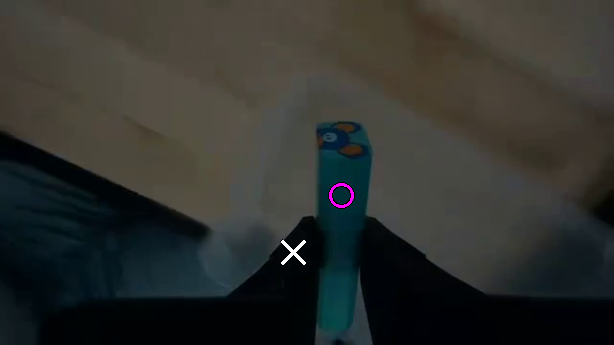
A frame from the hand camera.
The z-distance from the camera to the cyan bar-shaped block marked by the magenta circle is 82 millimetres.
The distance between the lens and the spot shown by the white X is 74 millimetres.
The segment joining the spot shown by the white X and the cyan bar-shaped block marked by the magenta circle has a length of 19 millimetres.
